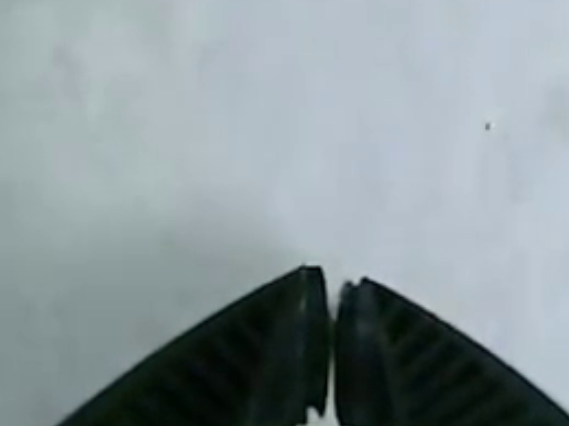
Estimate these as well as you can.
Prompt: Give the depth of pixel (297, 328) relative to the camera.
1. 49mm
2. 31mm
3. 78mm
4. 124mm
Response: 4.

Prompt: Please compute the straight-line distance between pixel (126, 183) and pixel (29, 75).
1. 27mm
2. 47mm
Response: 1.

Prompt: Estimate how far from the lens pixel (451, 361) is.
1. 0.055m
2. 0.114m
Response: 2.

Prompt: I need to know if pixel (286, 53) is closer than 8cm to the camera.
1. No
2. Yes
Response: 1.

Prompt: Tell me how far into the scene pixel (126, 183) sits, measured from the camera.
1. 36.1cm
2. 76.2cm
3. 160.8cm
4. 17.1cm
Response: 4.

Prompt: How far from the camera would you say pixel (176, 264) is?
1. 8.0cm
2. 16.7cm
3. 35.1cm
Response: 2.

